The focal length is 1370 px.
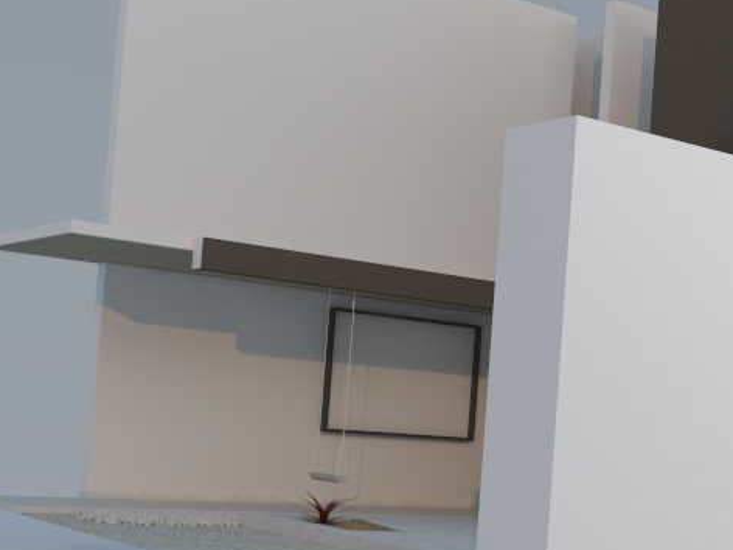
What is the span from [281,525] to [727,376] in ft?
17.0

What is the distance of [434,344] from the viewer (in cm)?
1490

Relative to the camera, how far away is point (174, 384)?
1320 cm

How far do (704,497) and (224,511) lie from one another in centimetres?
660

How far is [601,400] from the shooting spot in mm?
6007

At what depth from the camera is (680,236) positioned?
249 inches

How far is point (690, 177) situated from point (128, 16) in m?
7.97

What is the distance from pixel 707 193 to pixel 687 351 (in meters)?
0.76

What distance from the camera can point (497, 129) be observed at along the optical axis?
15548 millimetres

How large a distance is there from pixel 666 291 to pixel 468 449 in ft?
29.7

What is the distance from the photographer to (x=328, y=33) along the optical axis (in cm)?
1435

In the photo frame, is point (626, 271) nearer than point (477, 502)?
Yes

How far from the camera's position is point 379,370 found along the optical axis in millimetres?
14495

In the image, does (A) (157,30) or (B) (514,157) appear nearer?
(B) (514,157)

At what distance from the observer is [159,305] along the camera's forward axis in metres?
13.2

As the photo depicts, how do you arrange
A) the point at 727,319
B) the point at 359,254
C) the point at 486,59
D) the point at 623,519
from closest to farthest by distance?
the point at 623,519 → the point at 727,319 → the point at 359,254 → the point at 486,59

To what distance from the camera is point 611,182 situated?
20.0 ft

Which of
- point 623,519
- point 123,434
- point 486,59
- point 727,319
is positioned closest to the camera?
point 623,519

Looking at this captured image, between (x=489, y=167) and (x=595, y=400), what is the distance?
9.65m

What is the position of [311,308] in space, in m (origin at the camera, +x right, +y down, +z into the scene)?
(-0.56, 0.34, 14.09)

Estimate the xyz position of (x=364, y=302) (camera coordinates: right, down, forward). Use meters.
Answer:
(-0.02, 0.29, 14.45)

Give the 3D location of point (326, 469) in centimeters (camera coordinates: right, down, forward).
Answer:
(-41, 201, 1410)

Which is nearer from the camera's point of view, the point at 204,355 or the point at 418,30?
the point at 204,355
